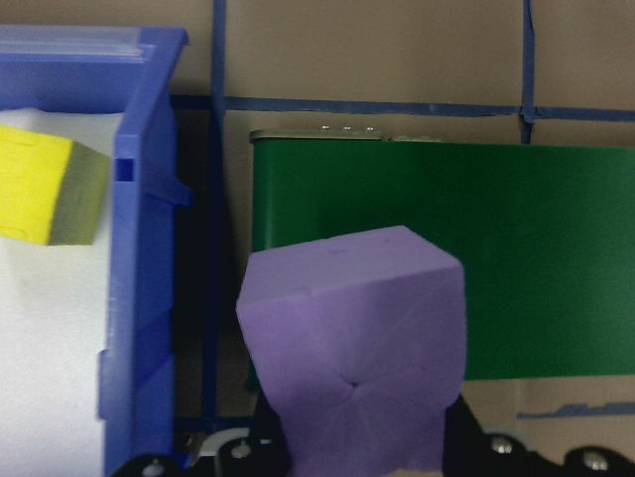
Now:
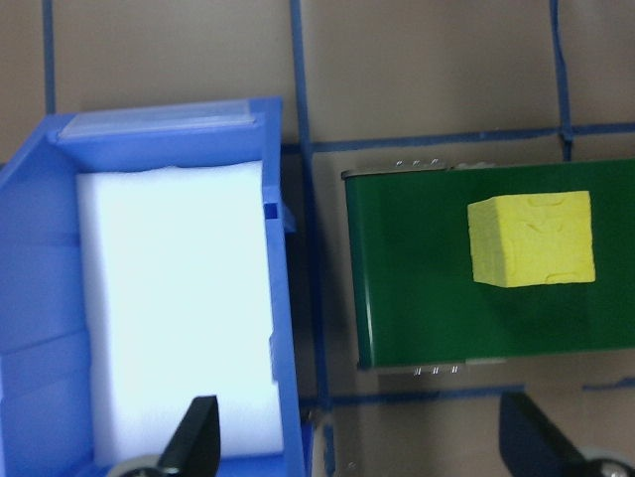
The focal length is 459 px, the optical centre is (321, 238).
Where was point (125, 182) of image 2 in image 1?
out of view
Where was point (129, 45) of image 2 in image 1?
out of view
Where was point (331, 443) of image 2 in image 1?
out of view
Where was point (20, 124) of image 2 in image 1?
out of view
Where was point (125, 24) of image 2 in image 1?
out of view
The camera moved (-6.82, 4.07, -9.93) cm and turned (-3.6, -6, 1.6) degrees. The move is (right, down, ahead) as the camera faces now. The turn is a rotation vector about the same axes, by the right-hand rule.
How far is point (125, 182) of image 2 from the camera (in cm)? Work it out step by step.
In image 1: out of view, so can't triangulate
Depth ~ 40.5 cm
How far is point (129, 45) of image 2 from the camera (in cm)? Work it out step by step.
In image 1: out of view, so can't triangulate
Depth ~ 43.9 cm
